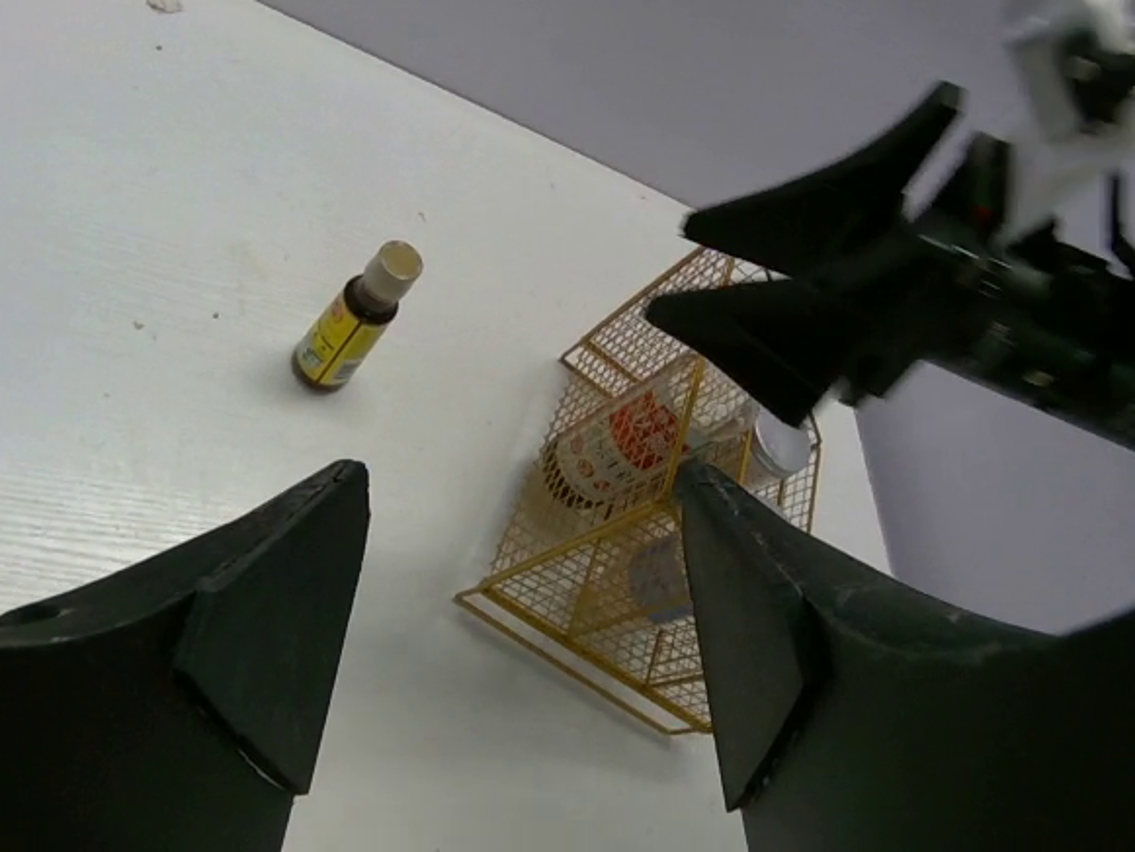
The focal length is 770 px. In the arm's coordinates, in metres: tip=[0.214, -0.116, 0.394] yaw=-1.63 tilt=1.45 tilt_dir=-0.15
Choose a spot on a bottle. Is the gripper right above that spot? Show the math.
Bottle: at (340, 339)
Where the gripper would land: (150, 708)
Offset right in the picture ≈ 0.047 m
Offset up in the picture ≈ 0.222 m
Picture right, in the arm's axes = (cos(yaw), sin(yaw)) = (cos(-1.63), sin(-1.63)) = (-0.059, -0.998)
Picture up, in the arm's axes = (-sin(yaw), cos(yaw)) = (0.998, -0.059)
Move = offset right · picture right + offset up · picture up = 0.047 · (-0.059, -0.998) + 0.222 · (0.998, -0.059) = (0.219, -0.060) m
Target = tip + move = (0.214, -0.116) + (0.219, -0.060) = (0.433, -0.176) m
Length of the move = √(0.219² + (-0.060)²) = 0.227 m
Lined up (within 0.02 m)? 0.227 ≥ 0.02, so no
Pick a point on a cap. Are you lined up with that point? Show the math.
Cap: at (393, 270)
Where the gripper would land: (150, 708)
Offset right in the picture ≈ 0.049 m
Offset up in the picture ≈ 0.227 m
Picture right, in the arm's axes = (cos(yaw), sin(yaw)) = (cos(-1.63), sin(-1.63)) = (-0.059, -0.998)
Picture up, in the arm's axes = (-sin(yaw), cos(yaw)) = (0.998, -0.059)
Move = offset right · picture right + offset up · picture up = 0.049 · (-0.059, -0.998) + 0.227 · (0.998, -0.059) = (0.224, -0.062) m
Target = tip + move = (0.214, -0.116) + (0.224, -0.062) = (0.438, -0.178) m
Length of the move = √(0.224² + (-0.062)²) = 0.232 m
Lined up (within 0.02 m)? 0.232 ≥ 0.02, so no
